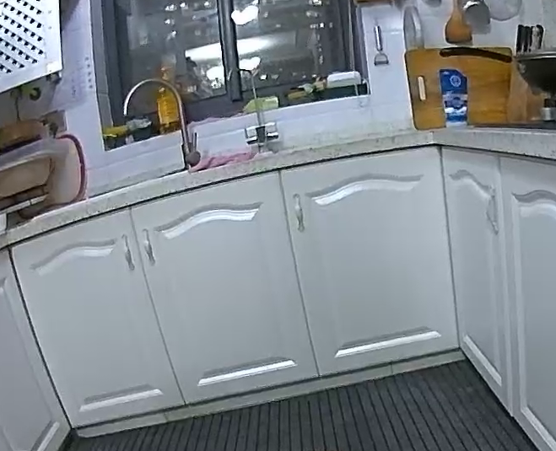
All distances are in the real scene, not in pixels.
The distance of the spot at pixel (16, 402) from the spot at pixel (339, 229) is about 44 inches.
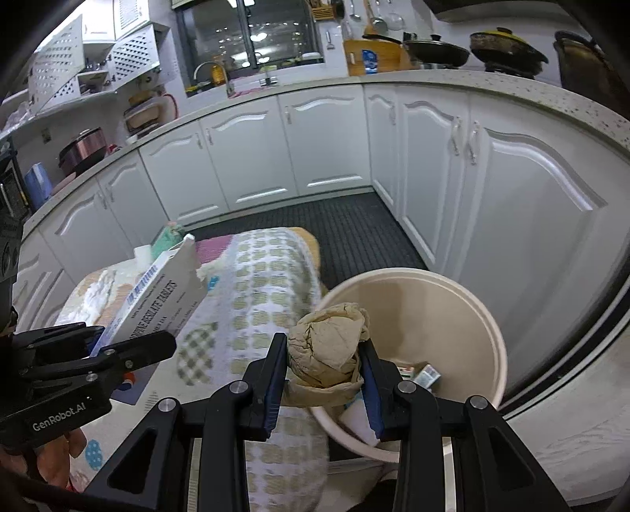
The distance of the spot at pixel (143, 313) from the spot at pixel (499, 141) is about 23 inches.
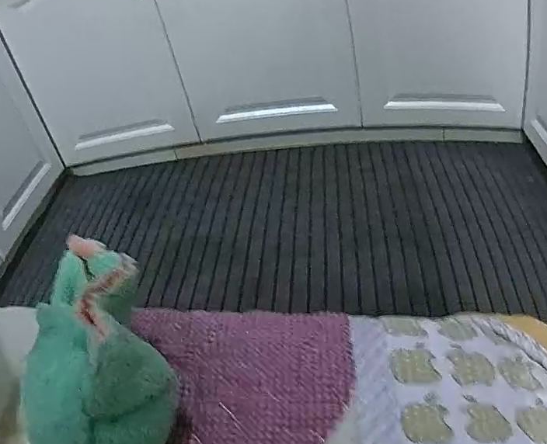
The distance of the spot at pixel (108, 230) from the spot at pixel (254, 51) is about 24 inches.
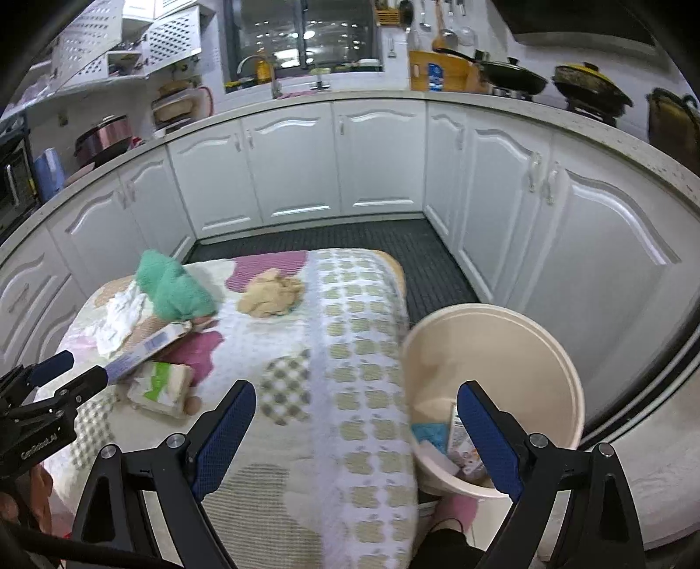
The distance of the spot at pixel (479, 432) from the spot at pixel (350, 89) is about 76 inches.
